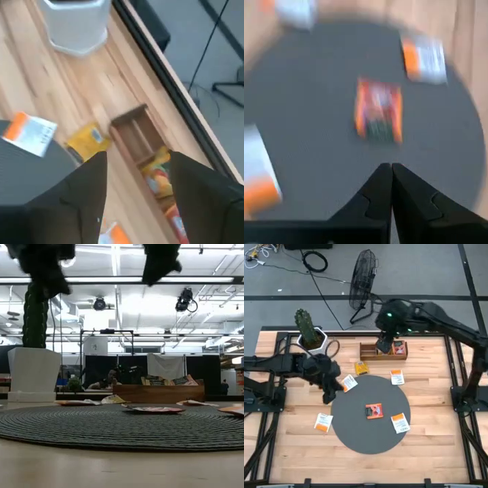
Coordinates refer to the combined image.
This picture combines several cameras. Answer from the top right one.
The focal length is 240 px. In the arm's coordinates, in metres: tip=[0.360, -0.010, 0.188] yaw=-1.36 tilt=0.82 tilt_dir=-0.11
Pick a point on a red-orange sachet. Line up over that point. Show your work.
Red-orange sachet: pixel (380, 110)
Spot straight below the gripper: (327, 213)
Offset right in the image ≈ 0.062 m
Offset up in the image ≈ 0.140 m
Image right, in the arm's axes = (cos(yaw), sin(yaw)) = (cos(-1.36), sin(-1.36)) = (0.209, -0.978)
Image up, in the arm's axes = (-sin(yaw), cos(yaw)) = (0.978, 0.209)
Move = offset right * image right + offset up * image up = 0.062 * (0.209, -0.978) + 0.140 * (0.978, 0.209) = (0.150, -0.031) m
Goal = tip + move = (0.360, -0.010) + (0.150, -0.031) = (0.510, -0.041) m
Distance to move = sqrt(0.150^2 + (-0.031)^2) = 0.153 m
Already lined up (within 0.02 m)? 0.153 >= 0.02, so no
